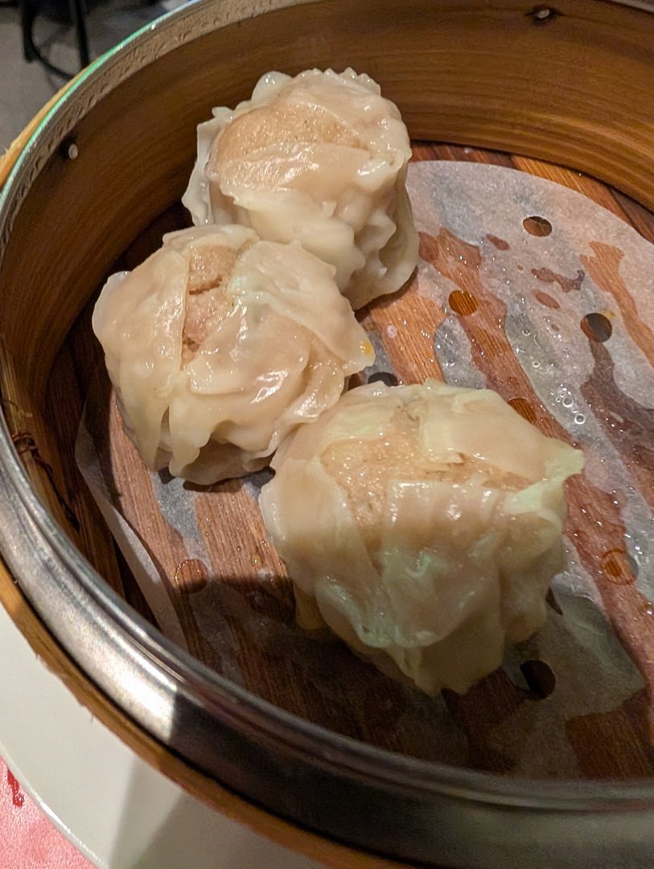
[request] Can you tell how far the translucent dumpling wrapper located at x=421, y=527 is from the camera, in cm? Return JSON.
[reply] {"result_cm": 16}
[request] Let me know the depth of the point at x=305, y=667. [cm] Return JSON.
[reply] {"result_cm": 17}
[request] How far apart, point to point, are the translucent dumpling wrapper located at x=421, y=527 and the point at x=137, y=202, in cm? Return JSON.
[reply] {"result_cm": 9}
